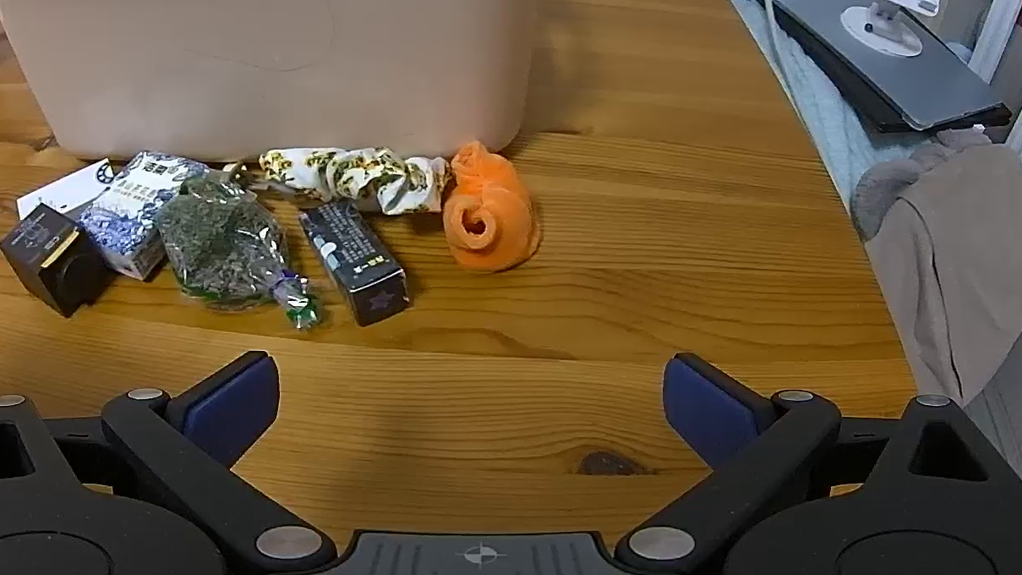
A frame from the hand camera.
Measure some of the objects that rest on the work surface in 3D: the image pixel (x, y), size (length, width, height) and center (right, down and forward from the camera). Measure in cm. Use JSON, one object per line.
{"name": "small black box", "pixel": [373, 283], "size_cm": [5.2, 2.4, 2.4], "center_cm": [-6.5, -0.9, 25.3]}
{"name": "clear bag of herbs", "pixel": [224, 249], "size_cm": [8.5, 4.9, 3.1], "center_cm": [-11.7, -1.0, 24.5]}
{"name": "orange scrunchie", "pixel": [491, 224], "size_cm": [5.2, 3.9, 3.1], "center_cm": [-0.8, -3.1, 27.1]}

